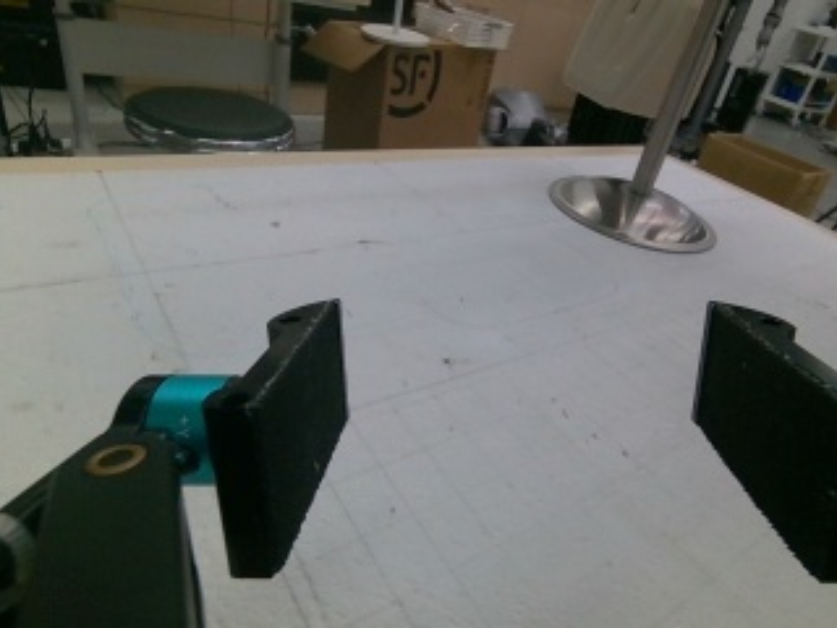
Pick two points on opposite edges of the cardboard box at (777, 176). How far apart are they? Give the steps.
Physical size ≈ 45.1 cm
Endpoints: (703, 144), (821, 195)
Size in the image = sqrt((821 - 703)^2 + (195 - 144)^2) = 129 px
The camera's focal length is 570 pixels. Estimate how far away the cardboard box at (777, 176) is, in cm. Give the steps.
Distance from the camera = focal length * physical size / size in the image = 570 * 45.1 / 129 = 199.3 cm
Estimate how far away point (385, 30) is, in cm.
171.7
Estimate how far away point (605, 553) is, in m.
0.199
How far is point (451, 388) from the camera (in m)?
0.255
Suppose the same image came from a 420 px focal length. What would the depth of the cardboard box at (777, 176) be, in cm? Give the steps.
Distance from the camera = focal length * physical size / size in the image = 420 * 45.1 / 129 = 146.8 cm
